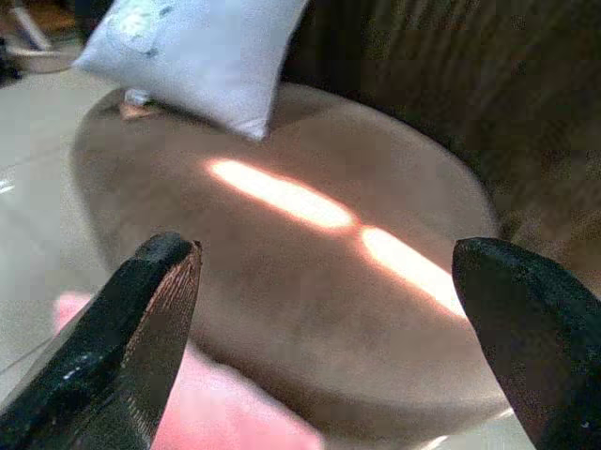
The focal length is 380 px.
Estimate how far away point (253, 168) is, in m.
0.47
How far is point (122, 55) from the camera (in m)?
0.49
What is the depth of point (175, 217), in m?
0.42
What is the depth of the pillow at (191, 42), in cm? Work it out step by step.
Actual span ≈ 23.3 cm
Opposite edges: (105, 16), (279, 69)
Span in pixels = √((279 - 105)² + (69 - 16)²) = 182 px
Distance from the camera = focal length · actual span / span in pixels = 380 · 23.3 / 182 = 48.6 cm
